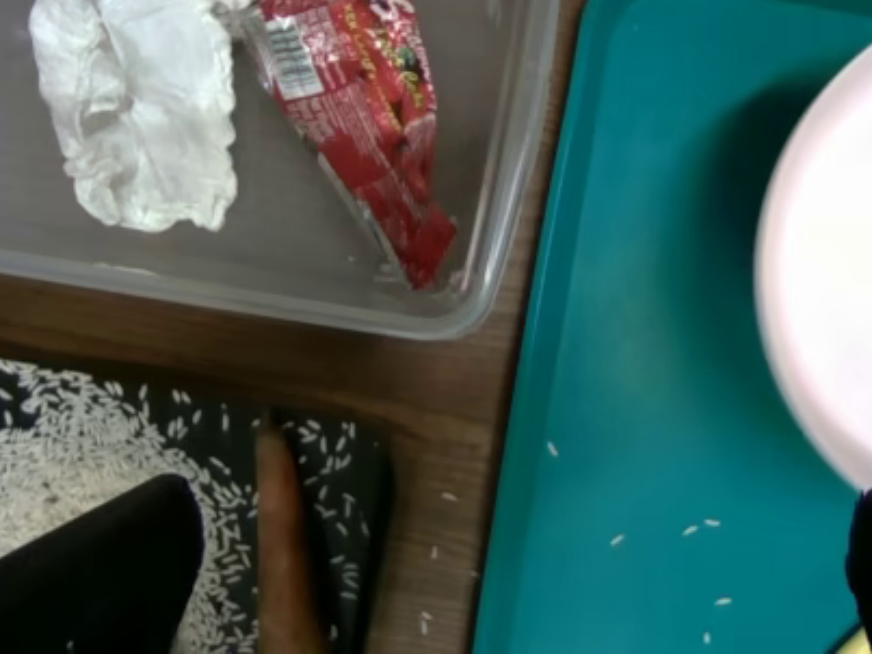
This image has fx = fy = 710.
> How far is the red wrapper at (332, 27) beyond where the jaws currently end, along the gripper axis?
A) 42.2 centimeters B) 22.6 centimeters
B)
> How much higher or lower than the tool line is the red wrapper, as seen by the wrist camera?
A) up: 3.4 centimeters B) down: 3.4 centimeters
A)
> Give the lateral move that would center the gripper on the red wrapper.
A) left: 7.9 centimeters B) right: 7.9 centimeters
A)
